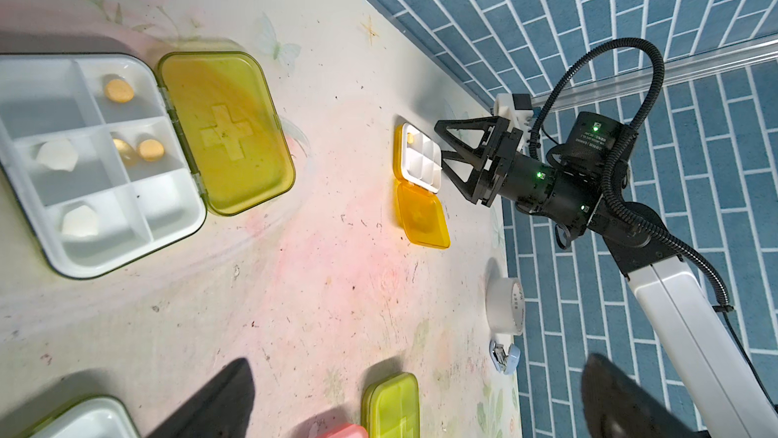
Please tell me the depth of the open pillbox at pixel (53,108) as seen from the camera. Round it.
Answer:
It's about 6 in away.
For alignment with the open pillbox at pixel (53,108), would you move the gripper left or right?
Answer:
It's left for the open pillbox at pixel (53,108).
camera image wise should i go up or down to be aiming at the open pillbox at pixel (53,108)
Answer:
I'd say up.
